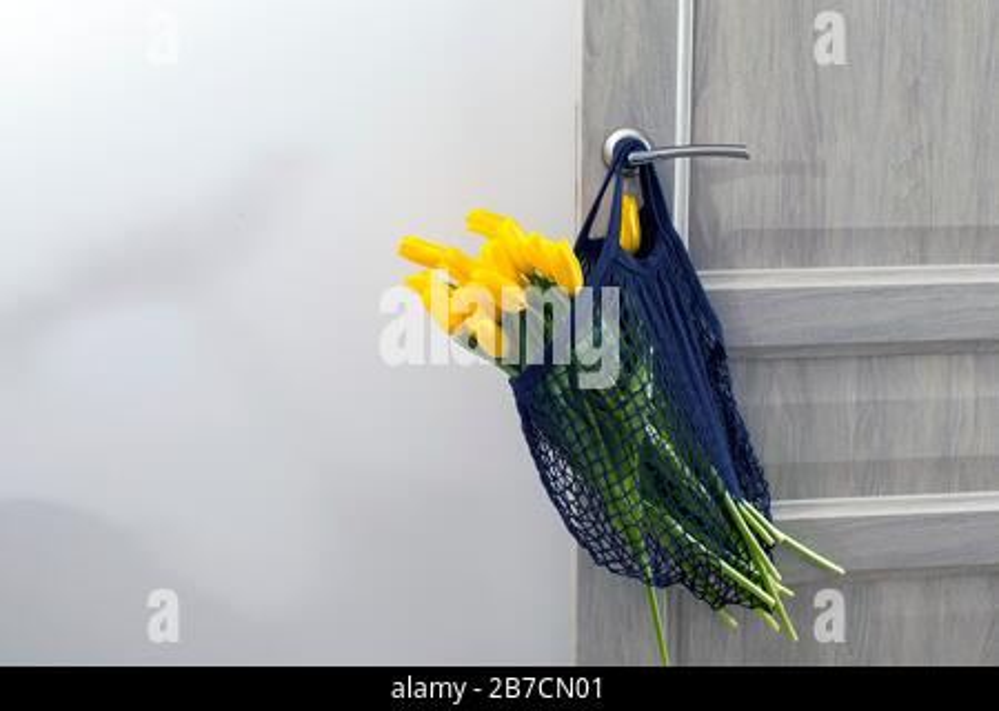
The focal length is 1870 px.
Between pixel (156, 189) and the yellow tulip seen at (438, 301), the one that lies farther from the camera is pixel (156, 189).
As far as I can tell, pixel (662, 209) is 185 centimeters from the camera.
The depth of the navy blue mesh bag seen at (658, 427) is 176 centimeters.
The camera sees the tulip bouquet at a depth of 176 centimeters.
The distance between the lens and pixel (536, 314) is 173 centimeters.
The distance from the tulip bouquet seen at (604, 427) to the yellow tulip seen at (438, 301) is 20 centimeters.
From pixel (969, 127) to the navy blue mesh bag seen at (658, 427) it is 48 centimeters.
The image puts pixel (969, 127) at a depth of 192 centimeters.
